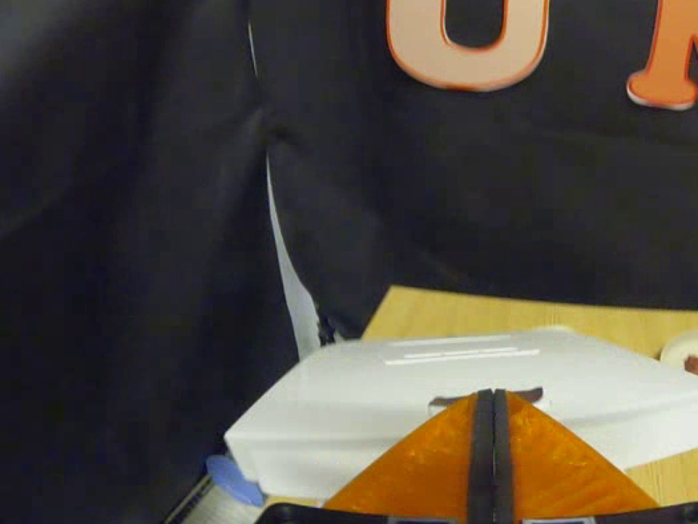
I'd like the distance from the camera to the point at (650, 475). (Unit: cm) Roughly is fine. 35 centimetres
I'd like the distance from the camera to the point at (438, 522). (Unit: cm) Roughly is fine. 7 centimetres
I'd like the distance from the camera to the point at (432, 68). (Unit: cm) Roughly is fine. 60 centimetres
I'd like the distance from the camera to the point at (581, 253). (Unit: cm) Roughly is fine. 65 centimetres
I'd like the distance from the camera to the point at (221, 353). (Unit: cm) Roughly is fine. 85 centimetres
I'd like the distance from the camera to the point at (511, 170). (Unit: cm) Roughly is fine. 63 centimetres
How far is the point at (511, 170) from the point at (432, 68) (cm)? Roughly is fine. 23 centimetres
